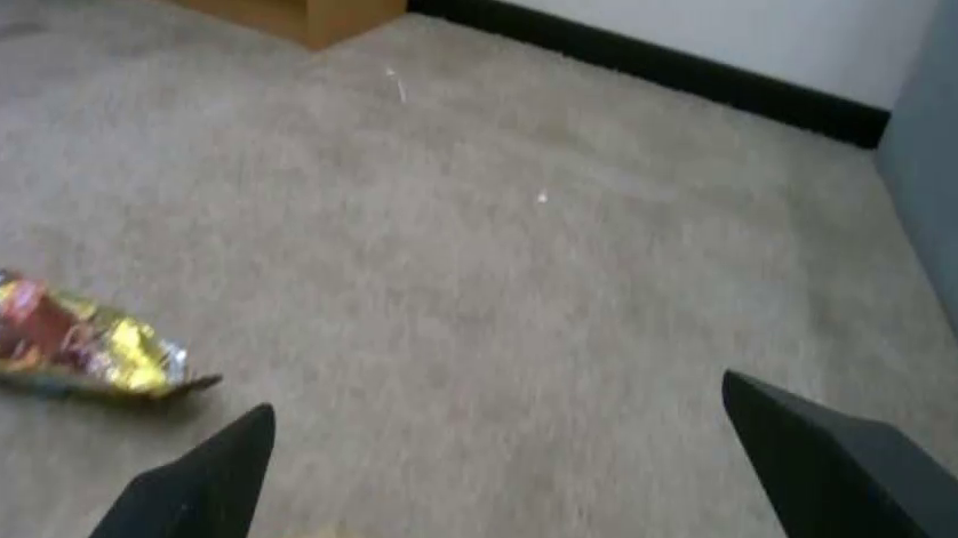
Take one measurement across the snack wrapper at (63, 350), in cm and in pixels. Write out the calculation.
True size ≈ 5.8 cm
Edge pixels: (54, 392), (75, 296)
Size in the image = √((75 - 54)² + (392 - 296)²) = 98 px
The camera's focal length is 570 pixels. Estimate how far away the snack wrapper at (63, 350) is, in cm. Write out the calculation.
Depth = focal length · true size / size in the image = 570 · 5.8 / 98 = 33.7 cm
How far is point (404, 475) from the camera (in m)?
0.326
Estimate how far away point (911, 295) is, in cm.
57.0
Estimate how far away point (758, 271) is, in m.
0.561
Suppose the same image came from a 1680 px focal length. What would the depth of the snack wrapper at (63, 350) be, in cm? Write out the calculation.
Depth = focal length · true size / size in the image = 1680 · 5.8 / 98 = 99.4 cm
